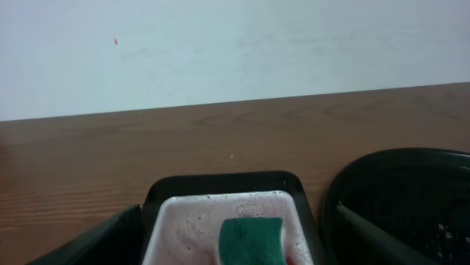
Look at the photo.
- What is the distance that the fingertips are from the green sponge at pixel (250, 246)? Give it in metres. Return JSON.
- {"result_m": 0.154}
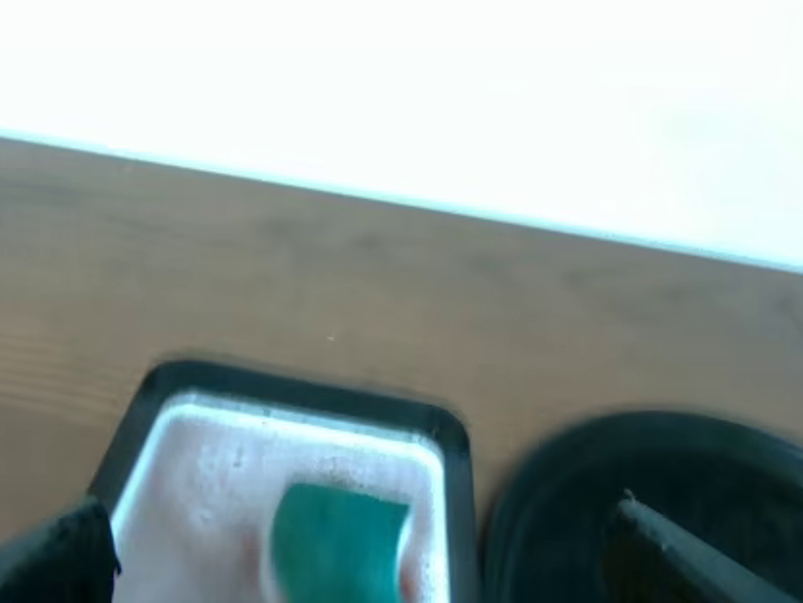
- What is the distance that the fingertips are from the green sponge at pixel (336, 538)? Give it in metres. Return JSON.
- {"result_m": 0.214}
